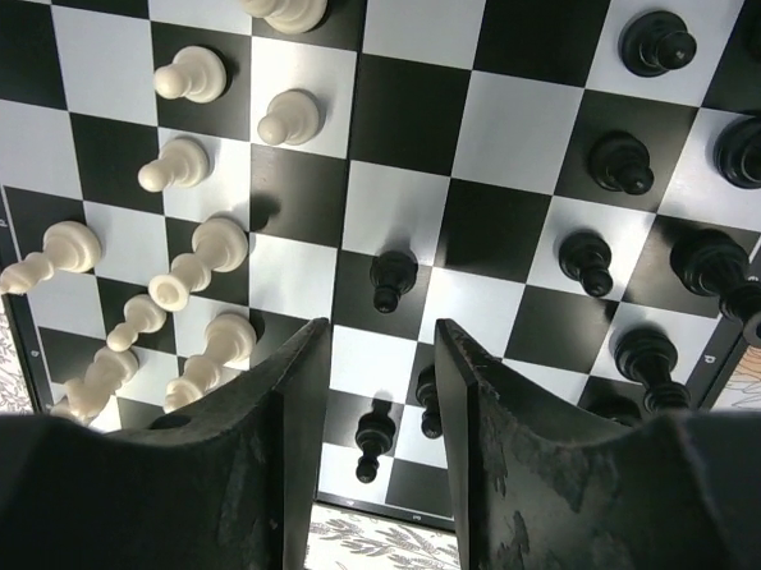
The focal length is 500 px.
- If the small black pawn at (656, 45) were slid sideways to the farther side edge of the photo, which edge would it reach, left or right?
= left
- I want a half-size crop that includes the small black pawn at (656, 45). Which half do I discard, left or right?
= left
